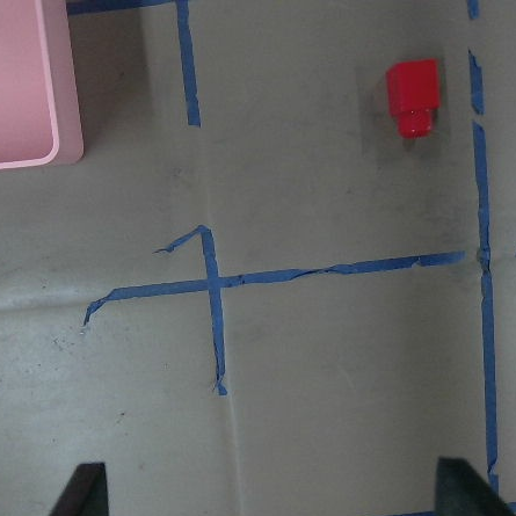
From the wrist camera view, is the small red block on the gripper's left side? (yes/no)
No.
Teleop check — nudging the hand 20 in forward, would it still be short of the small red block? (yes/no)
No.
